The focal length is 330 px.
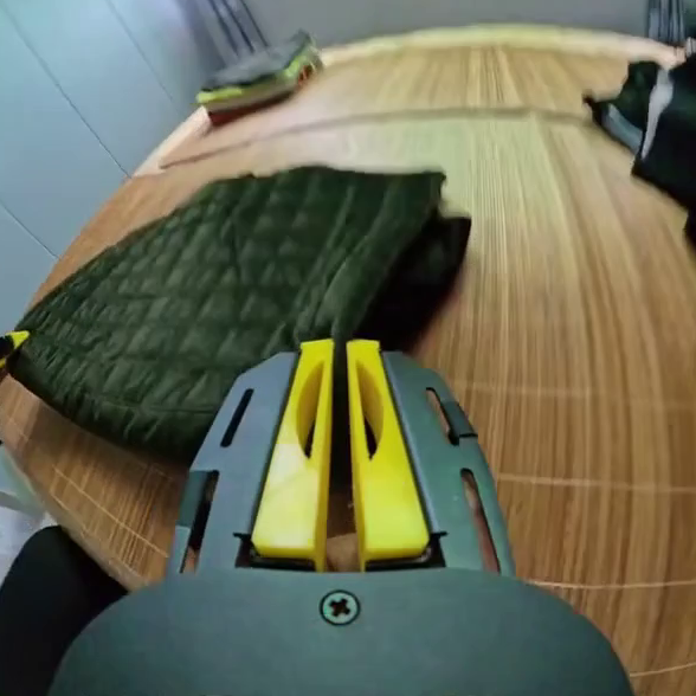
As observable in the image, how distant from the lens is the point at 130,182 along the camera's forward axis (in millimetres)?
677

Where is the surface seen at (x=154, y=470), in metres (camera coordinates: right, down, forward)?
(-0.169, 0.105, 0.247)

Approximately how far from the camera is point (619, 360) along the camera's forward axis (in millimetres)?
191

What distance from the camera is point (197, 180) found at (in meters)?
0.546

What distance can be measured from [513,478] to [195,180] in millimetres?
669

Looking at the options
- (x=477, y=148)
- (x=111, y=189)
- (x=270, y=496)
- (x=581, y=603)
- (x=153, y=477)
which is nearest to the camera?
(x=270, y=496)

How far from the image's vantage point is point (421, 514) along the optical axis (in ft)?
0.208

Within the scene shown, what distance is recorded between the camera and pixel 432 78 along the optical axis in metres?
0.519

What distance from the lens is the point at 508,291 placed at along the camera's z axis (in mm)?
248

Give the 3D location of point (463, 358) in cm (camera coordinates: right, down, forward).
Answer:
(8.4, 0.7, 23.1)

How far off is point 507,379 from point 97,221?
0.860 m

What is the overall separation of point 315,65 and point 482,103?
65.4cm

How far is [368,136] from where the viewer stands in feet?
1.435

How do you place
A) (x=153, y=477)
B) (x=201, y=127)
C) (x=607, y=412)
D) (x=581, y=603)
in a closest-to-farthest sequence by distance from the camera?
(x=581, y=603), (x=607, y=412), (x=153, y=477), (x=201, y=127)

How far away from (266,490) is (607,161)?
0.478 metres

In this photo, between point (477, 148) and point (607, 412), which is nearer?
point (607, 412)

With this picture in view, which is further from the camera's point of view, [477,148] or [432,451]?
[477,148]

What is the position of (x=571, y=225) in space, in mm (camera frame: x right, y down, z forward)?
(211, -118, 260)

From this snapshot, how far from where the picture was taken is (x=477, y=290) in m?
0.257

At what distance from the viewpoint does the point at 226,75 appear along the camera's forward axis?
705 mm

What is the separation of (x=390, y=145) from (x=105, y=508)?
544 mm

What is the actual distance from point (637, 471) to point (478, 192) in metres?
0.298

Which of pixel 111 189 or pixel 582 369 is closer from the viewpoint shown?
pixel 582 369
